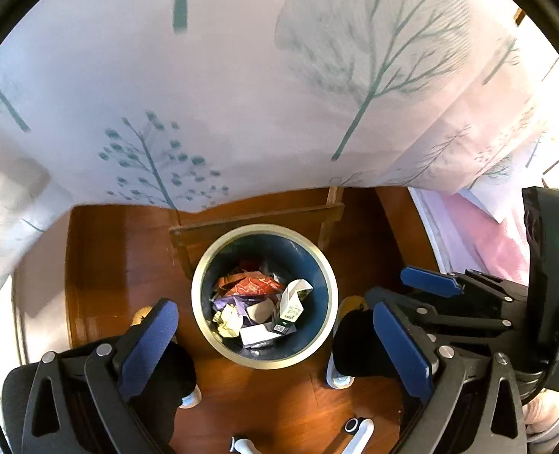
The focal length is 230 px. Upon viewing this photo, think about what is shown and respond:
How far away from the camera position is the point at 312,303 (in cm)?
41.2

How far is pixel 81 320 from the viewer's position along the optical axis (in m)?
0.397

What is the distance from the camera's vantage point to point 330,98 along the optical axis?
0.094 m

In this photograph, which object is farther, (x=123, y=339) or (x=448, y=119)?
(x=448, y=119)

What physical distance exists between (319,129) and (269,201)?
60.9 cm

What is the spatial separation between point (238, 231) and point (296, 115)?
0.996ft

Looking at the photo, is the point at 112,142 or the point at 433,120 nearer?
the point at 112,142

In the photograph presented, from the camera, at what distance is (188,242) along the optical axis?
1.571ft

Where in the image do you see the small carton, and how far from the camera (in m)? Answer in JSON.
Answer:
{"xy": [292, 303], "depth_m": 0.394}

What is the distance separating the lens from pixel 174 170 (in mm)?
113

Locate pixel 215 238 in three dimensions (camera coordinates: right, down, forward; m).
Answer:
(-0.139, 0.024, 0.491)

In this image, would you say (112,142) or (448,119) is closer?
(112,142)

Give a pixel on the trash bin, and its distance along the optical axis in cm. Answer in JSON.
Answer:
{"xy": [265, 361], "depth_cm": 30.7}

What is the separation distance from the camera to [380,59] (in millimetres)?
75

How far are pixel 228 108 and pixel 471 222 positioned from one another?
1.366ft

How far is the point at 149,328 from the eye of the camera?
80mm

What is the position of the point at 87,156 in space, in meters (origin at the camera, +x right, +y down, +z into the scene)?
(-0.090, -0.035, 0.079)

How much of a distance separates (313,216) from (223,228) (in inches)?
8.46

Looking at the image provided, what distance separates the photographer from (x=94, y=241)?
0.520 metres
